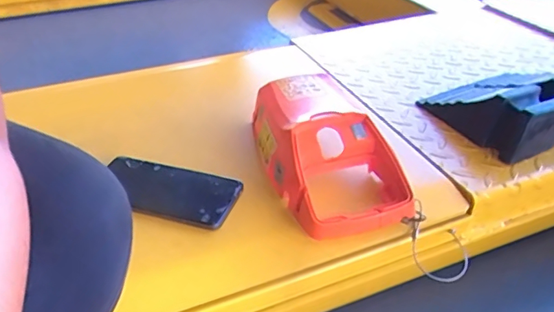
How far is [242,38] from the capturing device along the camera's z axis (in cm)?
151.5

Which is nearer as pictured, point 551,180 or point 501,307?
point 551,180

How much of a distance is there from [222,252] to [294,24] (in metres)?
1.134

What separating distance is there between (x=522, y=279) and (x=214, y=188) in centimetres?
45.2

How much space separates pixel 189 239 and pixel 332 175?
0.637 ft

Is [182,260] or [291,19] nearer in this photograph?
[182,260]

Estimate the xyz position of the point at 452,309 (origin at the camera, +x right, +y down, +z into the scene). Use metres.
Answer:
(0.226, 0.197, 0.619)

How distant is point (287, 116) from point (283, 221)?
129mm

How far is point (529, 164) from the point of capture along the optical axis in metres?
0.558

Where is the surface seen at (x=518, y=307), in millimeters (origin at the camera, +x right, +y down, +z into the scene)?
(316, 199, 630)

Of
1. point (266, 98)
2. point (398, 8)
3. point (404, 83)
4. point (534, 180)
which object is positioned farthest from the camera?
point (398, 8)

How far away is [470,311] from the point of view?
0.618 metres

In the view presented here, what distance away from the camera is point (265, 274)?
0.471 metres

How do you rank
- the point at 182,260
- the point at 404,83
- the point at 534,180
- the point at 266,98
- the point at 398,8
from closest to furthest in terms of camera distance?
the point at 182,260, the point at 534,180, the point at 266,98, the point at 404,83, the point at 398,8

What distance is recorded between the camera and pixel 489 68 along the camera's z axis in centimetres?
76.4

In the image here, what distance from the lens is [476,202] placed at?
523mm

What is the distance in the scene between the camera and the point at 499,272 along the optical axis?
0.674m

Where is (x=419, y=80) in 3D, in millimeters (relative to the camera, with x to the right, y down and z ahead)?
(225, -119, 763)

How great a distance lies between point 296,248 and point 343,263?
0.050 meters

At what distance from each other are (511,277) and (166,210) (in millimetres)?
485

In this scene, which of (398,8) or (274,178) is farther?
(398,8)

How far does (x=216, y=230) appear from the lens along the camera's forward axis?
0.494 metres

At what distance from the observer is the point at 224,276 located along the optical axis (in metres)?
0.470
